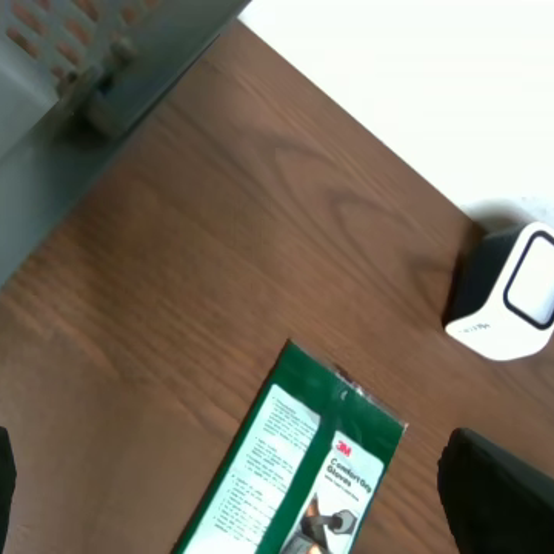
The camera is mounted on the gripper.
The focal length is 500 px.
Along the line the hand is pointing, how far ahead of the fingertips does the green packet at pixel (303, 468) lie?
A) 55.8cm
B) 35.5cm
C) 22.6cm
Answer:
C
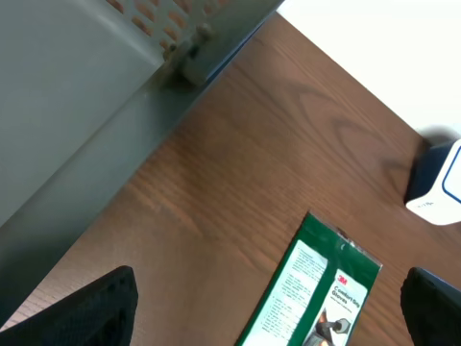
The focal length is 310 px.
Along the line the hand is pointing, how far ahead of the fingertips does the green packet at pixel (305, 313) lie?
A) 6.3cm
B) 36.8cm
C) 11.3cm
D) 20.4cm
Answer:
D
